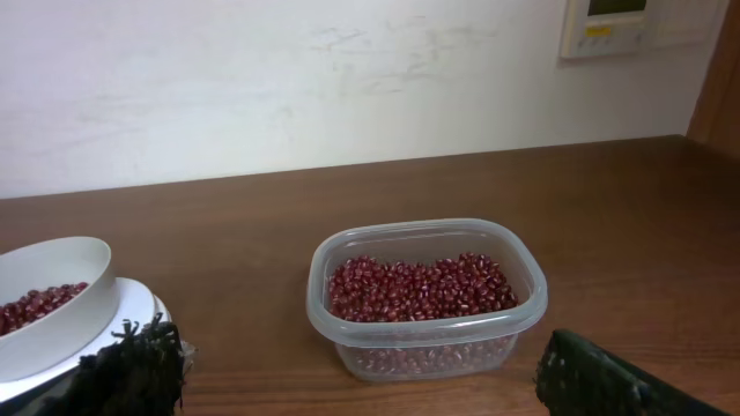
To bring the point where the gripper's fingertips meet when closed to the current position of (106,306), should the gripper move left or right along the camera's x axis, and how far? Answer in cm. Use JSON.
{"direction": "left", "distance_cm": 19.8}

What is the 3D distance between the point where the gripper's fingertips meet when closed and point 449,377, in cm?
20.7

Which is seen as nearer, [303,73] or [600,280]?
[600,280]

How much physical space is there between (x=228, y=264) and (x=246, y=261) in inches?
0.80

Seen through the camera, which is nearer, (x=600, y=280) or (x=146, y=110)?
(x=600, y=280)

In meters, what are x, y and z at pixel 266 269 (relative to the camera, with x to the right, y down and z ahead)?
(-0.108, 0.067, 0.403)

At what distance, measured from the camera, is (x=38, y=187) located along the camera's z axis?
2.040 feet

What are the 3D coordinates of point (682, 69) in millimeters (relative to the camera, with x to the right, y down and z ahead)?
(498, -216, 585)

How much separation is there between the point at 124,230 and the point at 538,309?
50.9 cm

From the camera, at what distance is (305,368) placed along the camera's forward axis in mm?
291

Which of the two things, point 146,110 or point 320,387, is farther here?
point 146,110

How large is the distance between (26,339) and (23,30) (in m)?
0.499

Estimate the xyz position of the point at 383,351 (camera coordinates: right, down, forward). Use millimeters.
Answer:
(11, 96, 247)

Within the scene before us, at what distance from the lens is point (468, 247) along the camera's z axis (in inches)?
12.47

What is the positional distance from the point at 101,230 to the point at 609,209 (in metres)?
0.660

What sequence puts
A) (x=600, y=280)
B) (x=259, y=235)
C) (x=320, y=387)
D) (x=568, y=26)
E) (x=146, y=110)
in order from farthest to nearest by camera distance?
(x=146, y=110)
(x=568, y=26)
(x=259, y=235)
(x=600, y=280)
(x=320, y=387)

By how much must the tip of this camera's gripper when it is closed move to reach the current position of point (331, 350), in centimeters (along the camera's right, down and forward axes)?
(-2.8, 8.1, 20.8)

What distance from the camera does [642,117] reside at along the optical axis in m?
0.620

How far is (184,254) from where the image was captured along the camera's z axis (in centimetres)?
44.0

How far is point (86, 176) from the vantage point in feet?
2.022

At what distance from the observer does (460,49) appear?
1.814 feet

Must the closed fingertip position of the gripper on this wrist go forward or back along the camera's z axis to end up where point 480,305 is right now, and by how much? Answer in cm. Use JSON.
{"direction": "forward", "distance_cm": 18.3}

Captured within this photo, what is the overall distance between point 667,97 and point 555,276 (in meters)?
0.466

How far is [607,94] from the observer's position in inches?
23.55

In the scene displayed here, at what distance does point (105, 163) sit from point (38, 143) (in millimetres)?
98

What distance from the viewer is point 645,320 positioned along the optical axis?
0.305 meters

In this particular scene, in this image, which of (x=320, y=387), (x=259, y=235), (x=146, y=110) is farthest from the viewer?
(x=146, y=110)
